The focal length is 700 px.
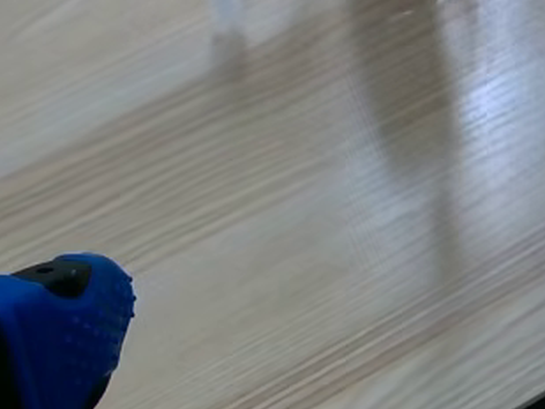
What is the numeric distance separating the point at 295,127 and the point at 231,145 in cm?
2.9

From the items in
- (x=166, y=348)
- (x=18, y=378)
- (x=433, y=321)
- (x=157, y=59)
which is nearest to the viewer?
(x=18, y=378)

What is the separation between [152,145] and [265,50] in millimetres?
69

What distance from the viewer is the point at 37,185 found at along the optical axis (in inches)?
13.06

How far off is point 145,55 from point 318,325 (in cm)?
16.4

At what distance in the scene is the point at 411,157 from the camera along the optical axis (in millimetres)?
292

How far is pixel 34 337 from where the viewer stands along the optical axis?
0.093 meters

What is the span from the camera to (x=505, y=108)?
0.291m

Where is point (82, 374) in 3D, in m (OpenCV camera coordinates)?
(-0.027, 0.025, 0.102)

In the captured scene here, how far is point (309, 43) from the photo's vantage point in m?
0.331

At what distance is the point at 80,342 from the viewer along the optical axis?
101 mm

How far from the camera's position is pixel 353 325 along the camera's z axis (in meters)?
0.266

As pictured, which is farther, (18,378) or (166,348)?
(166,348)

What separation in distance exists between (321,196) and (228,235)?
0.043 m

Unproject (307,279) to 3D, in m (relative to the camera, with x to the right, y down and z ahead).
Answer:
(0.015, 0.030, 0.279)

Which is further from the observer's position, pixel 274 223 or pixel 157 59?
pixel 157 59

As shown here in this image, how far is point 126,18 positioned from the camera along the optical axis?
365 millimetres

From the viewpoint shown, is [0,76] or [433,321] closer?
[433,321]

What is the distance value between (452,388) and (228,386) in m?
0.086

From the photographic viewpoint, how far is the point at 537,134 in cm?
28.2

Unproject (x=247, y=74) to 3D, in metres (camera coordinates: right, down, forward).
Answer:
(-0.011, -0.060, 0.331)

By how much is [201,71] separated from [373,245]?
123 mm

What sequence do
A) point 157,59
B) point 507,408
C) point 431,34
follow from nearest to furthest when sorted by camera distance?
point 507,408, point 431,34, point 157,59
